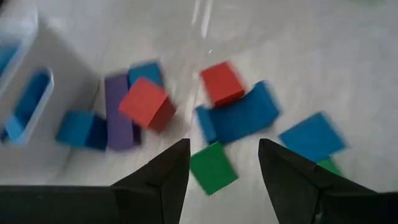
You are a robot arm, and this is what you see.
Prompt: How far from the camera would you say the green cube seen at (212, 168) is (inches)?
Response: The green cube seen at (212, 168) sits about 6.0 inches away.

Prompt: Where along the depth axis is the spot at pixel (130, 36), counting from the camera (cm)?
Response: I'd say 23.5 centimeters.

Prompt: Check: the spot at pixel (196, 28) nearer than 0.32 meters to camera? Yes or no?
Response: Yes.

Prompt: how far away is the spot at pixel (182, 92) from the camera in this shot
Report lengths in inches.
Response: 7.9 inches, roughly.

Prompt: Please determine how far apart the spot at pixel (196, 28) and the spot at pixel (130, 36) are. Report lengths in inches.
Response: I'd say 3.1 inches.

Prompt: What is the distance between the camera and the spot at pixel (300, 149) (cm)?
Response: Close to 15.5 centimeters.

